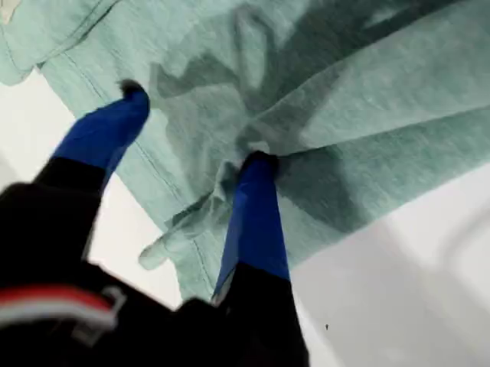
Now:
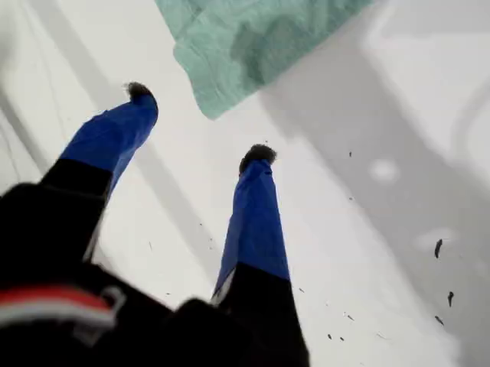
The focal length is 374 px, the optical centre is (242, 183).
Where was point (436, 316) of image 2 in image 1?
out of view
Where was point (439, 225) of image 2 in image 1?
out of view
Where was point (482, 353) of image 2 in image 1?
out of view
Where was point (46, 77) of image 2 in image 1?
out of view
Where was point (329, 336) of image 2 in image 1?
out of view
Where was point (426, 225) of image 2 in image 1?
out of view
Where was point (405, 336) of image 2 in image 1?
out of view
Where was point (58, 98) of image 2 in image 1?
out of view
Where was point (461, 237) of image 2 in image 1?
out of view
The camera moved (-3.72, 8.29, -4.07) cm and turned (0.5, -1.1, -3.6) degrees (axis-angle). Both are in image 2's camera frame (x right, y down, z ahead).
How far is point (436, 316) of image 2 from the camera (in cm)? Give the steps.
Same point in image 1: out of view, so can't triangulate
Depth by eye ≈ 23.8 cm
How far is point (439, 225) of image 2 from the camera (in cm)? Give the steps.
Same point in image 1: out of view, so can't triangulate
Depth by eye ≈ 21.2 cm
